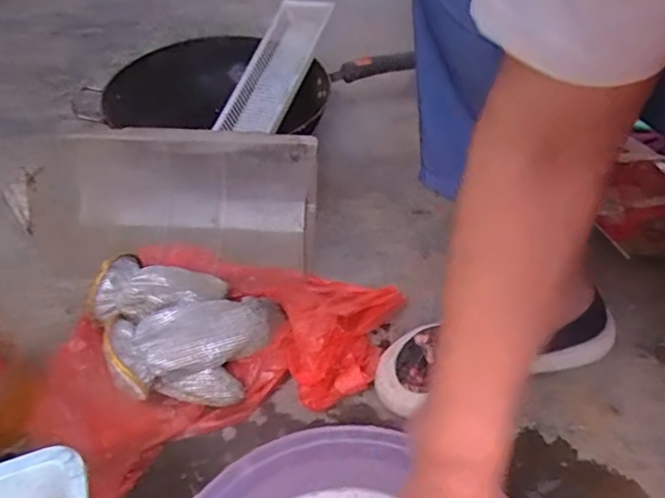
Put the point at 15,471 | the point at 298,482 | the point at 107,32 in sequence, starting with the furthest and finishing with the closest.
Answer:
the point at 107,32
the point at 298,482
the point at 15,471

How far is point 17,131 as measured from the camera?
0.95 m

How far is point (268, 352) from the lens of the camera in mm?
614

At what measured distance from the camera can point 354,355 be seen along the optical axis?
2.065ft

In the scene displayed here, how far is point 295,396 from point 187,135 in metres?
0.36

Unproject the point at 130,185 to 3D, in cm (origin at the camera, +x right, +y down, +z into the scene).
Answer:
(-25.8, -8.2, 72.5)

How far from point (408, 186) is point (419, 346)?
1.035ft

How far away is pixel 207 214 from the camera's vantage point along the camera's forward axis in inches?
29.14

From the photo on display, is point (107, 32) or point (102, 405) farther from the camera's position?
point (107, 32)

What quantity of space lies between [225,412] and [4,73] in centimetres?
85.9

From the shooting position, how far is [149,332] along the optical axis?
23.17 inches

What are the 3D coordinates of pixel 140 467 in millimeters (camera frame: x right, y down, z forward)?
(-187, 212, 552)

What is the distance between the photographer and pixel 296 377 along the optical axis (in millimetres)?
600

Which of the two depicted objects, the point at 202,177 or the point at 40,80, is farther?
the point at 40,80

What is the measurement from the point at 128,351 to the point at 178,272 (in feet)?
0.37

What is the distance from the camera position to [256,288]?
71.6 cm

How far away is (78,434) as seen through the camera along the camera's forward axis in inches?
22.20

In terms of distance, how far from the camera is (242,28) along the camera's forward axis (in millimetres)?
1189

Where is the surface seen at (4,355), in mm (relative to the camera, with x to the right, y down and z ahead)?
(-316, 103, 543)

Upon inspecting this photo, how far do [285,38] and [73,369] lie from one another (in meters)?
0.63

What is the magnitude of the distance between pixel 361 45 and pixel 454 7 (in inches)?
33.09

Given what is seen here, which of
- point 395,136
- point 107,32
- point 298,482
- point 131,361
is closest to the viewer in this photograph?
point 298,482

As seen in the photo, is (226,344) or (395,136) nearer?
(226,344)
